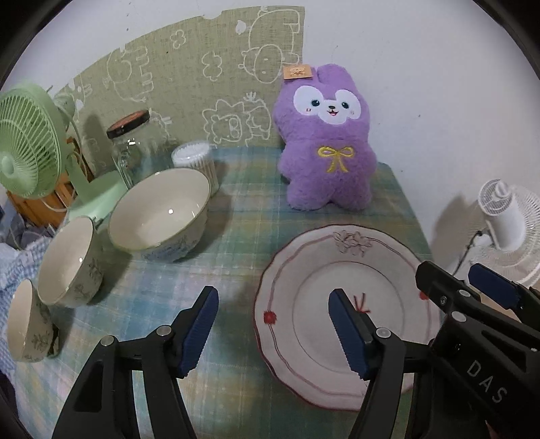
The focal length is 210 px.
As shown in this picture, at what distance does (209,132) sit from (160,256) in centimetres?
26.8

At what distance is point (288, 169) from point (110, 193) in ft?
1.066

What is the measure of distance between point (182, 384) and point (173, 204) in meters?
0.198

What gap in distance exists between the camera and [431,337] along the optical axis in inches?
4.96

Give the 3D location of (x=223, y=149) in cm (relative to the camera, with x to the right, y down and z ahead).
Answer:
(-9.0, -15.9, 35.1)

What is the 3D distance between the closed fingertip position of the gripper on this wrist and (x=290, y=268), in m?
0.057

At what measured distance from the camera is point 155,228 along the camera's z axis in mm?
223

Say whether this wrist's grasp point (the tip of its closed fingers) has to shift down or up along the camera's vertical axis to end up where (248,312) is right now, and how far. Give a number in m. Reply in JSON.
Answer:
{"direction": "down", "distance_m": 0.038}

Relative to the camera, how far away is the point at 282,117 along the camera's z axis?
236 mm

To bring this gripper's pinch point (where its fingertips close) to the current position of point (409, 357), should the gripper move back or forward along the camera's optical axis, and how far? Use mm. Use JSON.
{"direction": "back", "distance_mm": 71}

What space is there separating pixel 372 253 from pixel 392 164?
27.0 centimetres

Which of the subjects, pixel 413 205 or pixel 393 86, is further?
pixel 413 205

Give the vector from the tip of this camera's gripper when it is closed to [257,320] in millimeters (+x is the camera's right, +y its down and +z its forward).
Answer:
(-11, 30, 19)

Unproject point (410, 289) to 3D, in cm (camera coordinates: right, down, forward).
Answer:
(13.7, 5.4, 16.9)

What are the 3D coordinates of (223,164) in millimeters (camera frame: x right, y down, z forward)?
(-84, -122, 337)

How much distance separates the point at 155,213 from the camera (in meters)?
0.226

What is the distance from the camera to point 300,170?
0.237 m

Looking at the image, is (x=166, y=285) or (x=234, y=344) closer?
(x=234, y=344)

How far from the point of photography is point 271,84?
26.7 centimetres

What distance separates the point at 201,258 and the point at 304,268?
11.5 centimetres

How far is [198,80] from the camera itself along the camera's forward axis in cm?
25.9

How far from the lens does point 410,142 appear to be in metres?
0.312

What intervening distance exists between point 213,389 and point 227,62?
0.418m

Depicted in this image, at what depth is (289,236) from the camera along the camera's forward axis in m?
0.240

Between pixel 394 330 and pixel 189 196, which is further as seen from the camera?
pixel 189 196

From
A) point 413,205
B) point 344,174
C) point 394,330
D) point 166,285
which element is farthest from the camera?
point 413,205

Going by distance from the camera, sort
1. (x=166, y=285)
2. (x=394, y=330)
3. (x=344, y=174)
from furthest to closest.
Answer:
(x=344, y=174) → (x=166, y=285) → (x=394, y=330)
